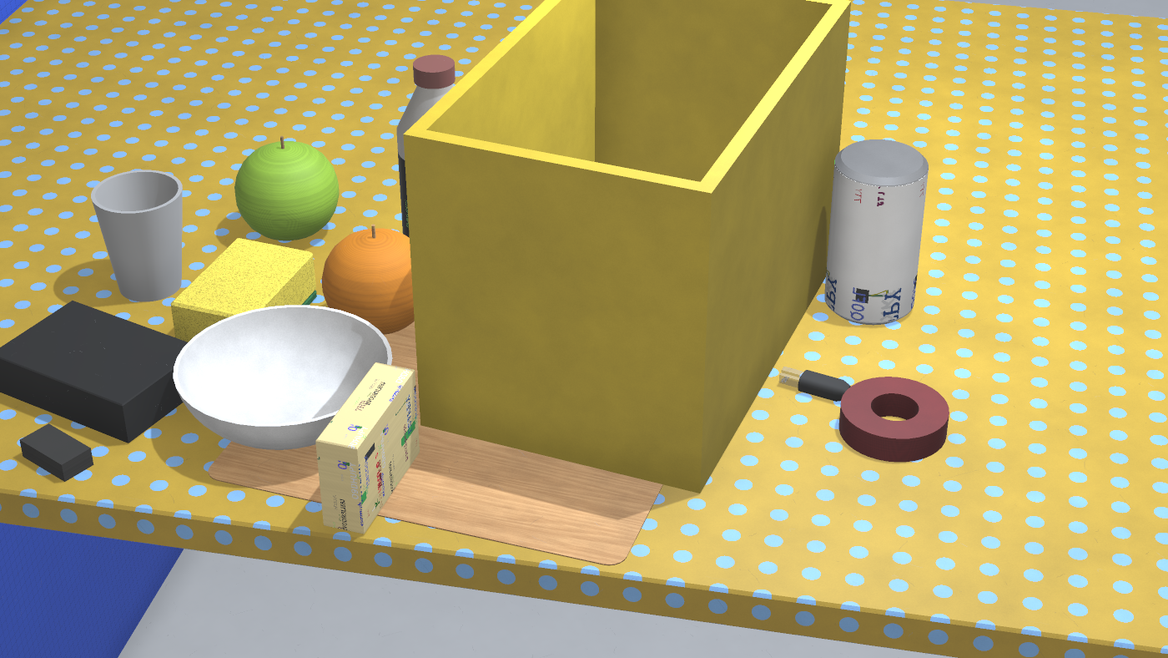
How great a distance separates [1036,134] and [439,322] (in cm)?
65.5

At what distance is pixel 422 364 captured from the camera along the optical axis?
1.279 metres

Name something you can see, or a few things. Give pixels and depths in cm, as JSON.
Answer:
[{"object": "cup", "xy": [142, 231], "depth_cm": 140.2}, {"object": "plug", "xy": [814, 383], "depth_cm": 133.1}]

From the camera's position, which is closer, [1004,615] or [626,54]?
[1004,615]

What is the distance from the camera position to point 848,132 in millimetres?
1671

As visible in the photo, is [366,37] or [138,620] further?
[138,620]

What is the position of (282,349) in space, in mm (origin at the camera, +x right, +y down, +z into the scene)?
(-211, 14, 1353)

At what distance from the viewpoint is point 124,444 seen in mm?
1292

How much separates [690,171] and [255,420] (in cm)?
38.8

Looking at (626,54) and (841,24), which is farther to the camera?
(626,54)

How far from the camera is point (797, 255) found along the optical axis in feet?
4.472

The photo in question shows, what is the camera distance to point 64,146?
165.2 cm

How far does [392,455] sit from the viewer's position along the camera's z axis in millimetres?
1234

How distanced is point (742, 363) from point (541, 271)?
0.532ft

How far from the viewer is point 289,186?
57.86 inches

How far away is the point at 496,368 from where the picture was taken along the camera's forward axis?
4.122ft

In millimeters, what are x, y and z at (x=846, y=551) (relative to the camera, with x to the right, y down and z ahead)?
(162, 138, 1197)

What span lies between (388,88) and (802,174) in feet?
1.780
